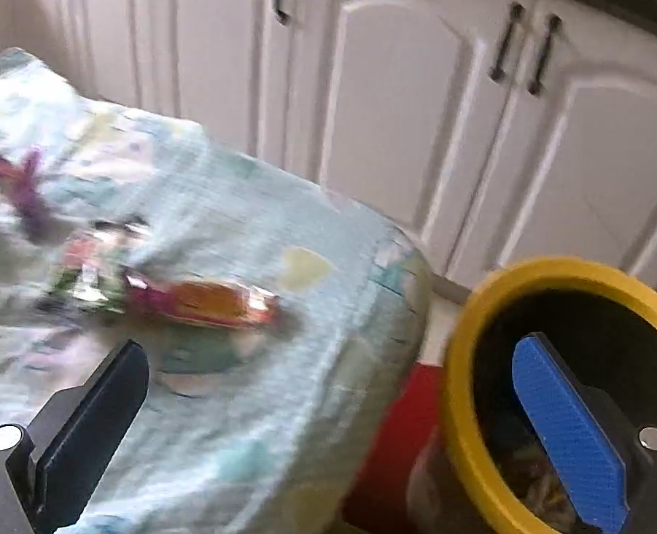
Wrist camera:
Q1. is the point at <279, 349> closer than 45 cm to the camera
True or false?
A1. True.

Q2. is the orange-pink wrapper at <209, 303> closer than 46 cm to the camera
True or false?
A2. True.

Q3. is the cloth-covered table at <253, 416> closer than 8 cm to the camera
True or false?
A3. False.

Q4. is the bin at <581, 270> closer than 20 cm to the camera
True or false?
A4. False.

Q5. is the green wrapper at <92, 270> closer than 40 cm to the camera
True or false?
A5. True.

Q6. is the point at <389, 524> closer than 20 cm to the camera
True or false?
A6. False.

